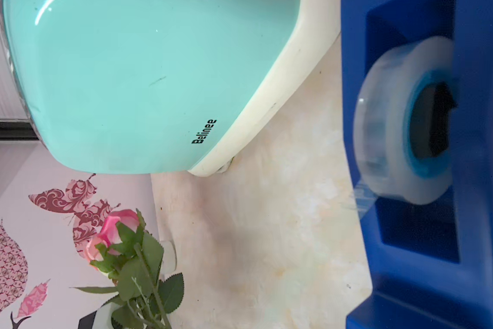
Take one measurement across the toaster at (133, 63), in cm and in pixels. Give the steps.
True span: about 18.9 cm
Edges: (9, 63), (317, 63)
Span in pixels = 317 - 9 = 308 px
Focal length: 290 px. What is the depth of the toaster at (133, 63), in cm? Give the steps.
Distance = focal length * true span / span in pixels = 290 * 18.9 / 308 = 17.8 cm
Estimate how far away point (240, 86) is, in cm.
21.1
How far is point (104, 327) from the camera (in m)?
0.294
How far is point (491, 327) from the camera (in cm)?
9.3
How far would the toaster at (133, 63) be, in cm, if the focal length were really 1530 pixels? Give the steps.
Distance = focal length * true span / span in pixels = 1530 * 18.9 / 308 = 93.9 cm
